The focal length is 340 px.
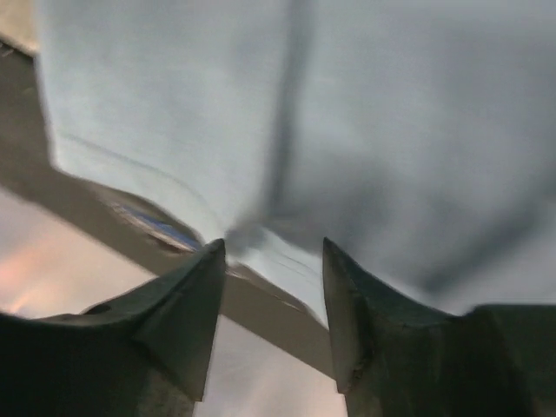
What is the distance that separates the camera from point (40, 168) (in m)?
0.220

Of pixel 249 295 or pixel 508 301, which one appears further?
pixel 249 295

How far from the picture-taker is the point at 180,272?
106mm

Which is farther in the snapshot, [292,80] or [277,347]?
[277,347]

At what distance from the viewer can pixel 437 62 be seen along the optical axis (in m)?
0.100

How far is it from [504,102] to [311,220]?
8.5cm

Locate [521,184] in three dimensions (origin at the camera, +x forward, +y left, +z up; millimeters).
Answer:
(110, -77, 7)

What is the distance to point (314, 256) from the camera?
0.166m

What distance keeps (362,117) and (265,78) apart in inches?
1.50

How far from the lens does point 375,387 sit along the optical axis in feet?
0.212

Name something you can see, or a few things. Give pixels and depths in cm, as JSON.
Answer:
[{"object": "t-shirt", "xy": [391, 114], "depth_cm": 11.4}]

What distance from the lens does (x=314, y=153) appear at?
13.5cm

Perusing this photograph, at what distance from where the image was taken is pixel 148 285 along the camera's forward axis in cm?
9.6

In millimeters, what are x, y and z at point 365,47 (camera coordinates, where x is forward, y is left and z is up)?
(105, -25, 49)

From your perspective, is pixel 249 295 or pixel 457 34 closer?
pixel 457 34

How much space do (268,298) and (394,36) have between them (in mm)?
151

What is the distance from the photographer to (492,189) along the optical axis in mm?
115

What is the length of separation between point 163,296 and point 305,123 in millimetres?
79
